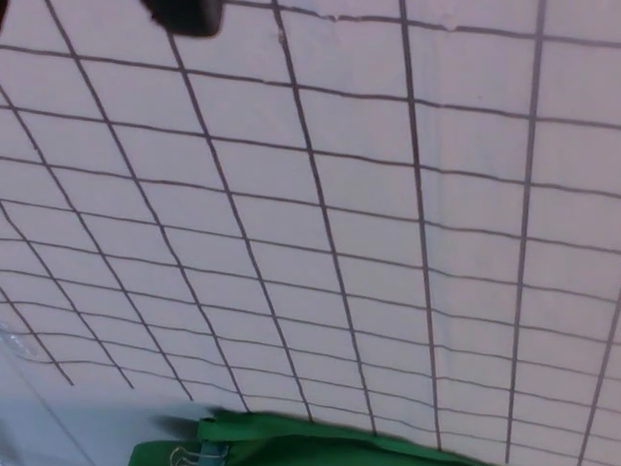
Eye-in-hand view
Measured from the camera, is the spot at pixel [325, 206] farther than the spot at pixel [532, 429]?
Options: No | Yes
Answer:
No
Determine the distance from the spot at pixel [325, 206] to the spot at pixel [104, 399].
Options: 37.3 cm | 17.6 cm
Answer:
37.3 cm
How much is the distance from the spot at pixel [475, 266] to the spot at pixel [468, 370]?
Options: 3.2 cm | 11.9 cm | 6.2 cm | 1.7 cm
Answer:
11.9 cm
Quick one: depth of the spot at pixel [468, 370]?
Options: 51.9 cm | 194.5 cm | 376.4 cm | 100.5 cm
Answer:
51.9 cm
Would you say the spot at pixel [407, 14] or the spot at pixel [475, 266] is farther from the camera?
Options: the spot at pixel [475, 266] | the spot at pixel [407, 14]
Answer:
the spot at pixel [475, 266]
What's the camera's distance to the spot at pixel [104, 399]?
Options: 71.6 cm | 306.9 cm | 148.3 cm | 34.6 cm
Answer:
71.6 cm
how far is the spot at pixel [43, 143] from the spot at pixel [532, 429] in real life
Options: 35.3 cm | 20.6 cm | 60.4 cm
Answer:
35.3 cm
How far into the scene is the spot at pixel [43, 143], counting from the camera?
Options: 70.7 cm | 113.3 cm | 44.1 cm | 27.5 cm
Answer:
44.1 cm
